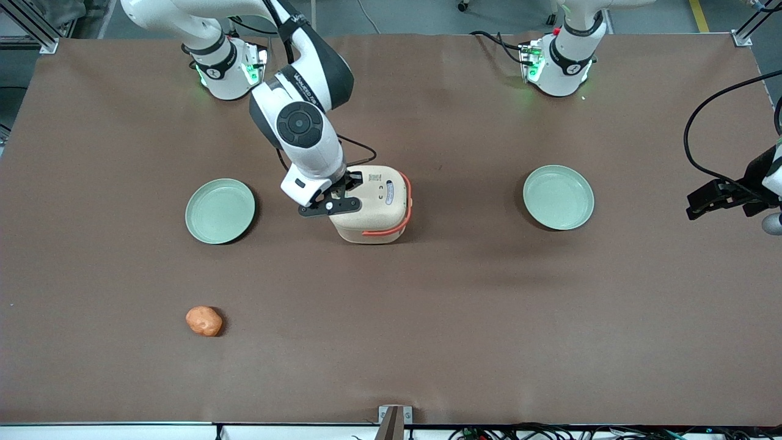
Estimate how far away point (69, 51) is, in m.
1.376
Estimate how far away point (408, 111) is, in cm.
125.7
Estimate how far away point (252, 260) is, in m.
1.111
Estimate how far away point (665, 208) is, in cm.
114.1
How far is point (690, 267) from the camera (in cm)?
108.0
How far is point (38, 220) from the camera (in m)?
1.160
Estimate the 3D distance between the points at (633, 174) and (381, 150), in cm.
74.3
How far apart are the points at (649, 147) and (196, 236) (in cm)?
135.0
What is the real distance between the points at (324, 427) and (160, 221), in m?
0.726
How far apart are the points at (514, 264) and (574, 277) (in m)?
0.162
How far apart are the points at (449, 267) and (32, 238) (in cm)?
117.5
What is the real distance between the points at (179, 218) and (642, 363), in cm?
128.2
